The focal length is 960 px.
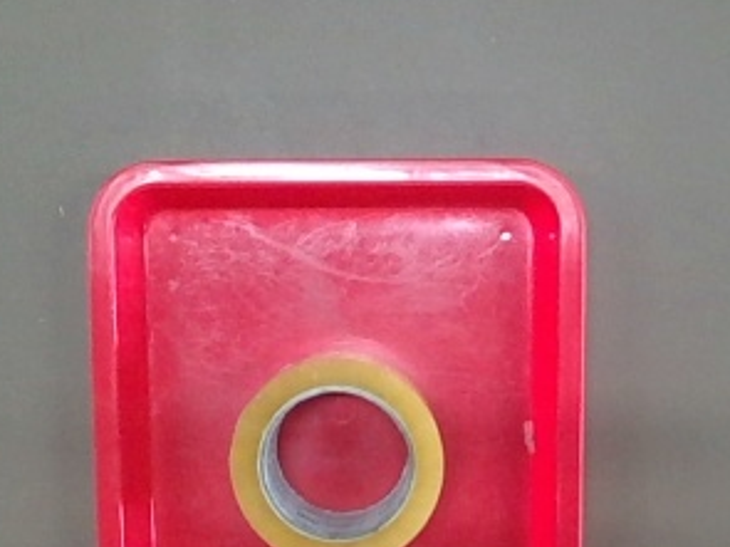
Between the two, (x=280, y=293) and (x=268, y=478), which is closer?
(x=268, y=478)

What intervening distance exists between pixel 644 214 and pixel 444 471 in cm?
18.5

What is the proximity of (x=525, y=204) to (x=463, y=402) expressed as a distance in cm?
11.6

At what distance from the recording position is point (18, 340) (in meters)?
0.55

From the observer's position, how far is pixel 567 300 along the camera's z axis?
1.694 feet

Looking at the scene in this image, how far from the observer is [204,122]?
1.792 ft

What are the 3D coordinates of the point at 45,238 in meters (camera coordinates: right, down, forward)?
(-0.179, -0.019, 0.550)

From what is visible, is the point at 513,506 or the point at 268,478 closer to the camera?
the point at 268,478

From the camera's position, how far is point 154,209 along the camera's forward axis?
1.763ft

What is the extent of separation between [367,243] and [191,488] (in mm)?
173

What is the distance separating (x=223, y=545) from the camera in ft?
1.79

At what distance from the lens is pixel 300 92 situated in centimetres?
54.4

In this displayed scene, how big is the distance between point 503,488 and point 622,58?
0.824ft

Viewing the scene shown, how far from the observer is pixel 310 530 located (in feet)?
1.65

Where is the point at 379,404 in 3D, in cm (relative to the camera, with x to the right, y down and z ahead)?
(0.8, 6.8, 49.4)

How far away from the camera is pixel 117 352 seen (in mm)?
521

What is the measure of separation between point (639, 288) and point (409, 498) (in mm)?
177

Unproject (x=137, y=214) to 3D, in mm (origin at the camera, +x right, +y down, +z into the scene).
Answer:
(-123, -32, 531)

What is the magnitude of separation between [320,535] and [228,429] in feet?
0.29

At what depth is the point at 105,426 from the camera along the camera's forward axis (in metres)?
0.52

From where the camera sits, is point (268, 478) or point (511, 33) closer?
point (268, 478)
